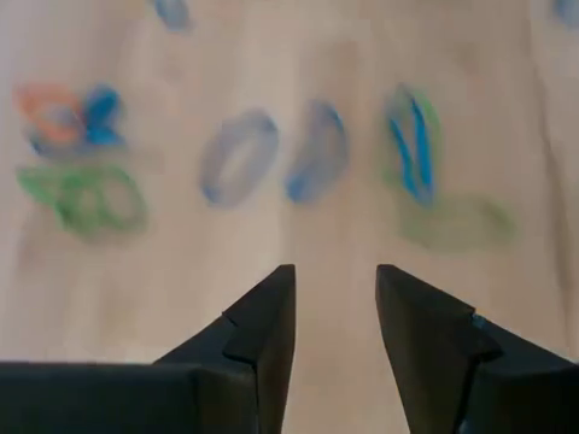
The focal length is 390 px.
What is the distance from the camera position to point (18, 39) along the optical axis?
0.341 m

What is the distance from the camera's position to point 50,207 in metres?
0.290

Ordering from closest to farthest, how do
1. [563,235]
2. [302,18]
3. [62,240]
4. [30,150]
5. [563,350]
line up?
[563,350] → [563,235] → [62,240] → [30,150] → [302,18]

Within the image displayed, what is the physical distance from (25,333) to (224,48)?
0.843 feet

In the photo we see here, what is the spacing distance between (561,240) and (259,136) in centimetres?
22.6

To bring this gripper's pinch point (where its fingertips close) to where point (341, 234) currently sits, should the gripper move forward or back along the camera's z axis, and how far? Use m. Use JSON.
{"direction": "forward", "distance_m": 0.162}

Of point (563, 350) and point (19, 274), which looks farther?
point (19, 274)

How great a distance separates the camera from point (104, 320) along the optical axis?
26.3cm

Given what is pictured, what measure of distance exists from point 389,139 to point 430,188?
0.158ft

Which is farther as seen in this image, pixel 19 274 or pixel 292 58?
pixel 292 58

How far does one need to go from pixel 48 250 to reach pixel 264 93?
19.6 cm

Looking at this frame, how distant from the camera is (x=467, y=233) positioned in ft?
0.872

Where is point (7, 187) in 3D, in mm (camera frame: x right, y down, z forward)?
(-211, -22, 298)

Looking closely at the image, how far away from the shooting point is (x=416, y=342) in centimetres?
8.2

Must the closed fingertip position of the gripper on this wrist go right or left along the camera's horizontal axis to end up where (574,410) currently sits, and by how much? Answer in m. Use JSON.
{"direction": "right", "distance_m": 0.017}

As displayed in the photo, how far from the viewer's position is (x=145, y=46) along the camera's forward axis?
0.332m

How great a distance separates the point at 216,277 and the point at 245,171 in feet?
0.262

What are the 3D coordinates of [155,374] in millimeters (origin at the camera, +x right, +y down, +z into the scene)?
(-12, 14, 35)

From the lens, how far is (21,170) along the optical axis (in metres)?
0.301

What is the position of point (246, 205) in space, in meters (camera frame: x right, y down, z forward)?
(-0.030, -0.008, 0.282)

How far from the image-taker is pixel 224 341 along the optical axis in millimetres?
65

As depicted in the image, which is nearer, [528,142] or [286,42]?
[528,142]

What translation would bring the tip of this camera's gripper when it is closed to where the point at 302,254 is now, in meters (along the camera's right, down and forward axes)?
(-0.005, 0.006, 0.159)

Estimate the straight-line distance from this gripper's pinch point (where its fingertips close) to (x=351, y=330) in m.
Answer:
0.154

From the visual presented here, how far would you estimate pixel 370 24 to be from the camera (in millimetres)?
325

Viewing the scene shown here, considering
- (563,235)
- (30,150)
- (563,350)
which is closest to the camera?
(563,350)

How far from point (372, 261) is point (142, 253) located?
0.521 ft
